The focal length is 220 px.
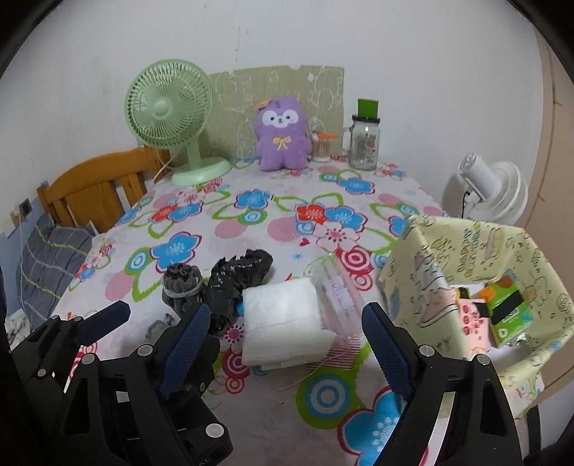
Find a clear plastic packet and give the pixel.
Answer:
(334, 287)

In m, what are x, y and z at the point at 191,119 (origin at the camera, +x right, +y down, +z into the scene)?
(-0.198, -0.269, 0.383)

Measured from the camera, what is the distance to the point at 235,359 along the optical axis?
18.0cm

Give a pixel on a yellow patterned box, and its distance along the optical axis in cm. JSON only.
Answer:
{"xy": [431, 272], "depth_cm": 12.3}

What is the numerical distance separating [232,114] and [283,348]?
63.2 centimetres

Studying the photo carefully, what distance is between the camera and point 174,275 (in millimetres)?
190

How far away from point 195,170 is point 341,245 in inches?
17.14

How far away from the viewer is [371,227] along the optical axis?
0.326 m

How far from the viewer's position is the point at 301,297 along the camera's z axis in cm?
20.1

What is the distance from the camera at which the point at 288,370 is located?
0.563 ft

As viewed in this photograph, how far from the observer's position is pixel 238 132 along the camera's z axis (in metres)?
0.594

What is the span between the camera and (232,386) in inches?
6.29

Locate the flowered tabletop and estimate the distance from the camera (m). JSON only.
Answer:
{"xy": [251, 423], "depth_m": 0.133}

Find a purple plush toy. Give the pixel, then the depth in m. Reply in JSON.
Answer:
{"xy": [282, 134], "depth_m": 0.489}

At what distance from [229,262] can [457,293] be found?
24.0 centimetres

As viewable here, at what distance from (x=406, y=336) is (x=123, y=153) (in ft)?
2.826

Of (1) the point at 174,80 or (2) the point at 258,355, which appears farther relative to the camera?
(1) the point at 174,80

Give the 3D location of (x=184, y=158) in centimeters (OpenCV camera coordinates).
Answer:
(-33.3, -29.0, 63.7)

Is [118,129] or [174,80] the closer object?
[174,80]

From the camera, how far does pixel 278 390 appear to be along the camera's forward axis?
157 millimetres

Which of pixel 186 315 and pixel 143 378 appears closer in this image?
pixel 143 378
